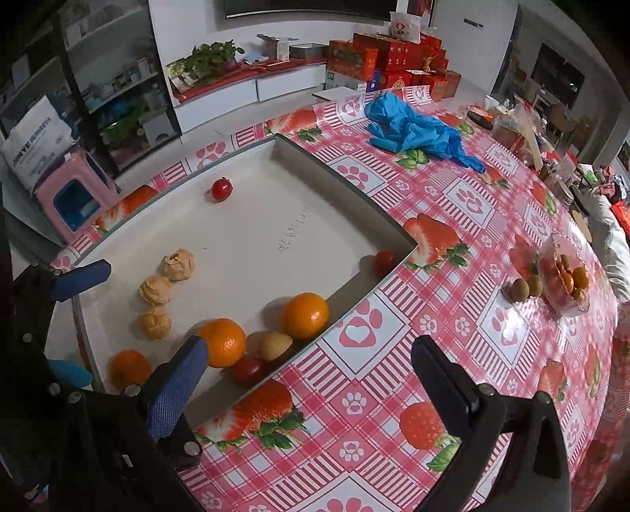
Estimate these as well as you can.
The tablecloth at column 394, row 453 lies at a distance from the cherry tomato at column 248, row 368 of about 135 millimeters.
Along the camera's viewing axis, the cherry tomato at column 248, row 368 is 156 millimeters out.
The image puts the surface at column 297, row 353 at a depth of 153 millimeters.
